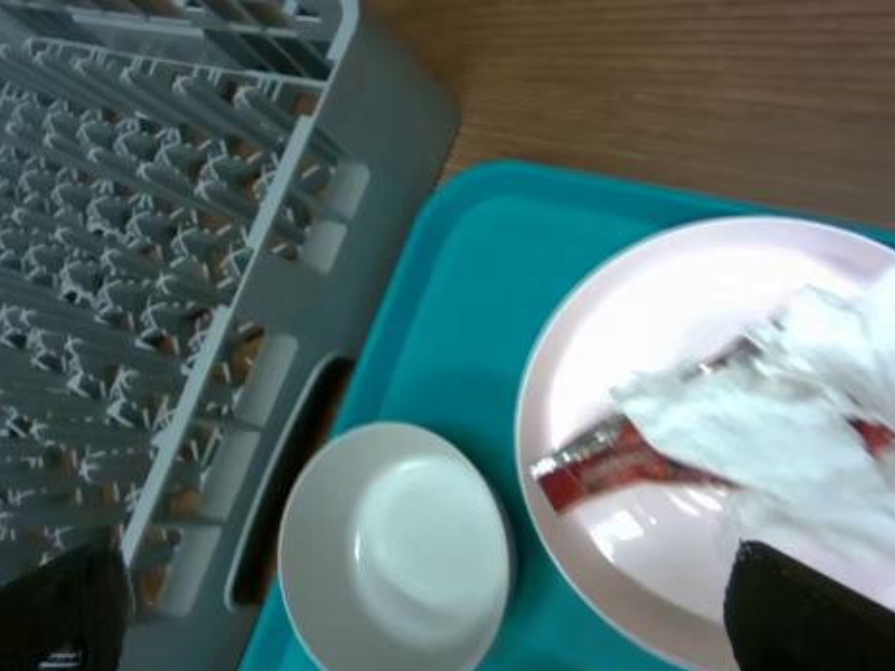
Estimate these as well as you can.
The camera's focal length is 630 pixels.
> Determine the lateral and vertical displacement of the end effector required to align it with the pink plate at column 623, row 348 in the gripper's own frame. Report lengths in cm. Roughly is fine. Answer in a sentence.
The gripper should go 9 centimetres to the right and 5 centimetres down.
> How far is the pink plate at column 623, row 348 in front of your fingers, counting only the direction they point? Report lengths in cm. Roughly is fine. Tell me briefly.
19 centimetres.
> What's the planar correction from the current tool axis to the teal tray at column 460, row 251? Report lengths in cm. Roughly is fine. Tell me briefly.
Move 2 centimetres to the right and 3 centimetres down.
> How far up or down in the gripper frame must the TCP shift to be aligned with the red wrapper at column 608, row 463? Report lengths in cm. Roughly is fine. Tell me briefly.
It's 8 centimetres down.
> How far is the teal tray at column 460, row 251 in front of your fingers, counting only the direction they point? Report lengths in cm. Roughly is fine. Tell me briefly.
27 centimetres.
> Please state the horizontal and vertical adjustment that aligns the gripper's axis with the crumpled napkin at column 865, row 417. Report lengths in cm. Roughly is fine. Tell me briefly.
You'd move 16 centimetres to the right and 5 centimetres down.
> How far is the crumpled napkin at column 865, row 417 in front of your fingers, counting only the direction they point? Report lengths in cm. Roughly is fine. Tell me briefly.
12 centimetres.
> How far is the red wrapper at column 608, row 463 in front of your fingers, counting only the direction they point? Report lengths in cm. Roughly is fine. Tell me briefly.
14 centimetres.
